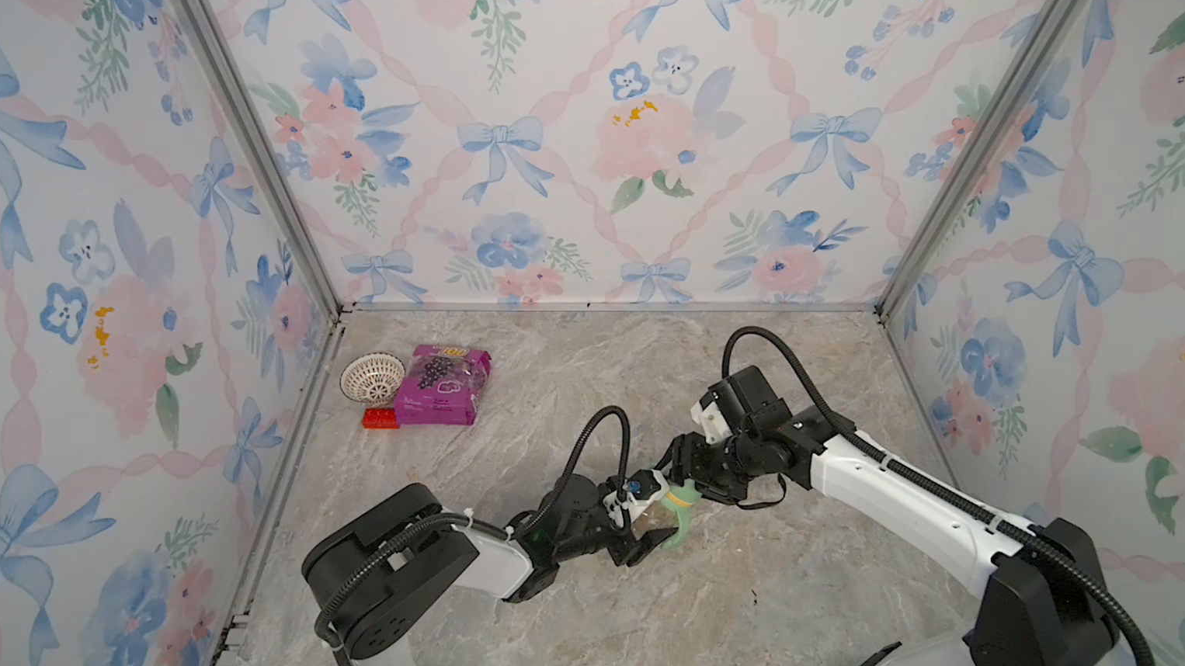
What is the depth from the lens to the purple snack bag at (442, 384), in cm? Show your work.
Edges: (401, 384), (484, 384)
Actual span ≈ 14.4 cm
Apparent span = 484 - 401 = 83 px
Focal length ≈ 580 px
Depth = focal length * actual span / apparent span = 580 * 14.4 / 83 = 100.6 cm
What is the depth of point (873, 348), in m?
1.178
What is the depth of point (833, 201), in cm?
107.6
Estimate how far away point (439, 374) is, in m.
1.036
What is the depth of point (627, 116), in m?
0.957
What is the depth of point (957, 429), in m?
1.063
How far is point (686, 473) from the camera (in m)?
0.732
